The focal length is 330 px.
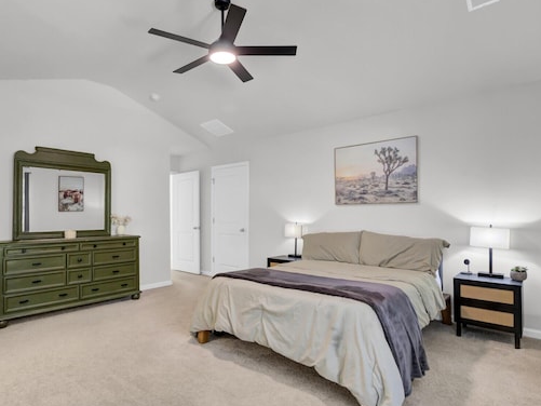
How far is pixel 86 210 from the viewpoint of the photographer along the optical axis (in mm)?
4584

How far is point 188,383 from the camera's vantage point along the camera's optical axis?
95.0 inches

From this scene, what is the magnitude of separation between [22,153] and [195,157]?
3.23 meters

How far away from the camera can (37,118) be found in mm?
4137

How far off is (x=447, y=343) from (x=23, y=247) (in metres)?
4.64

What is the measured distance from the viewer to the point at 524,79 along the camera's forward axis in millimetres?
3602

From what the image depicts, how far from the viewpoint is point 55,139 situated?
432cm

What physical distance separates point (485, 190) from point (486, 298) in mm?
1181

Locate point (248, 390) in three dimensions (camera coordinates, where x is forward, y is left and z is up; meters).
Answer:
(2.37, 0.16, -1.35)

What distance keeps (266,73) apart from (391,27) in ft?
4.83

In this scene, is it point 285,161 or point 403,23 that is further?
point 285,161

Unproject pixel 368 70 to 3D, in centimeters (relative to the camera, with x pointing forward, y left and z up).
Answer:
(375, -106, 145)

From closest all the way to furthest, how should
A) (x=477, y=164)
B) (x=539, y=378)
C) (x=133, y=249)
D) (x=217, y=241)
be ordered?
1. (x=539, y=378)
2. (x=477, y=164)
3. (x=133, y=249)
4. (x=217, y=241)

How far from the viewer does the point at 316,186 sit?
511cm

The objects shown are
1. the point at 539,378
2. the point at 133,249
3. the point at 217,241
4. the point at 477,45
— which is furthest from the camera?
the point at 217,241

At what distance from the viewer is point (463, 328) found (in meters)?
3.77

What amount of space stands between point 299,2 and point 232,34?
2.67 feet

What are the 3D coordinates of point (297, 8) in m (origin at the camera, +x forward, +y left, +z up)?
(2.98, -0.23, 1.73)

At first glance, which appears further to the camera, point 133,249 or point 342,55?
point 133,249

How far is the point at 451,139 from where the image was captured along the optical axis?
4.06 m

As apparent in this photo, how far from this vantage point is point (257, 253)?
577 cm

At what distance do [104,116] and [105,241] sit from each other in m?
1.92

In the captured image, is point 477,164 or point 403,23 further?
point 477,164
